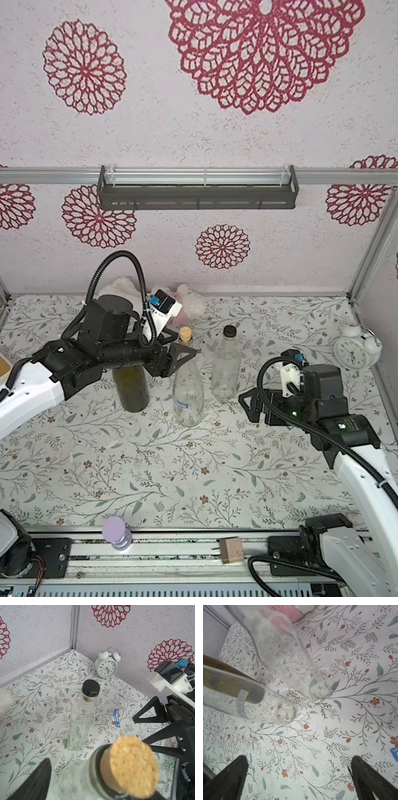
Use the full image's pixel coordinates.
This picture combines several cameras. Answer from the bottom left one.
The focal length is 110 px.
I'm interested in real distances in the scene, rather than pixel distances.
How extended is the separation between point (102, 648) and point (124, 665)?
16.6 centimetres

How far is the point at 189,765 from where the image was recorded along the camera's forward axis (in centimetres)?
41.5

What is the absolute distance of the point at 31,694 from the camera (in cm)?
42.8

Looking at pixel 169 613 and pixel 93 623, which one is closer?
pixel 169 613

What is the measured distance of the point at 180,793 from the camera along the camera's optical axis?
375 millimetres

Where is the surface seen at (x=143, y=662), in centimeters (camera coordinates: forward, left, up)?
(59.2, -23.5, 19.8)

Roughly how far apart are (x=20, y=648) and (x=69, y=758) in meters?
0.473

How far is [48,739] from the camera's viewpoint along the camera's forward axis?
355 millimetres

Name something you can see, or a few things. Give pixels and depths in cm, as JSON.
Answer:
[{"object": "blue label", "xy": [116, 717], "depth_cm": 47.4}, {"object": "cork", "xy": [130, 765], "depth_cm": 5.3}]

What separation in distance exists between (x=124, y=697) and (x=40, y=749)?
0.416 meters

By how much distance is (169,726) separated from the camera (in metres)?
0.196

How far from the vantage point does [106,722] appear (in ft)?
1.472

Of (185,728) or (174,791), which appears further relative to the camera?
(174,791)

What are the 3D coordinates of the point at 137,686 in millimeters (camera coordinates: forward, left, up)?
(678, -237, 92)

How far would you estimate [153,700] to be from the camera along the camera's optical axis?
0.944ft

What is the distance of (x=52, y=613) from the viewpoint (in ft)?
1.617

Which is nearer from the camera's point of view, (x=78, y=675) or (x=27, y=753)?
(x=27, y=753)

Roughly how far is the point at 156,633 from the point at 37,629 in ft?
1.745
